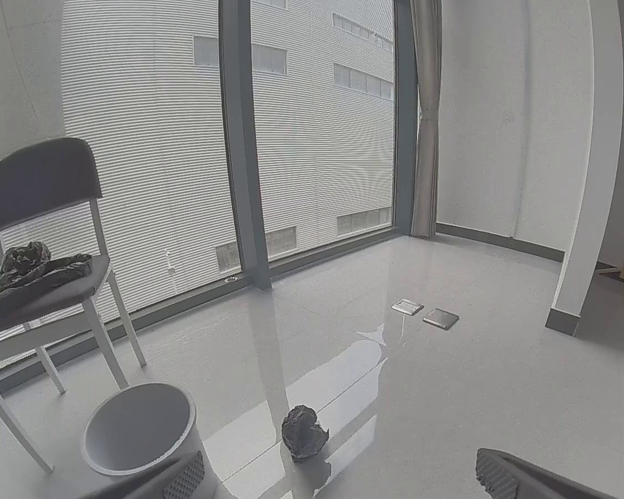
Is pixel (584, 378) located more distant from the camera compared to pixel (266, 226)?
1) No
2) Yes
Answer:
1
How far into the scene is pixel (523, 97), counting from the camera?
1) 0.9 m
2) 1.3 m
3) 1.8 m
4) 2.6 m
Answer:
3
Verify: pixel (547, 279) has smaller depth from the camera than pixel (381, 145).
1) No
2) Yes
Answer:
2
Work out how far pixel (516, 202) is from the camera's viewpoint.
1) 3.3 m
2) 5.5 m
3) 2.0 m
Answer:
3
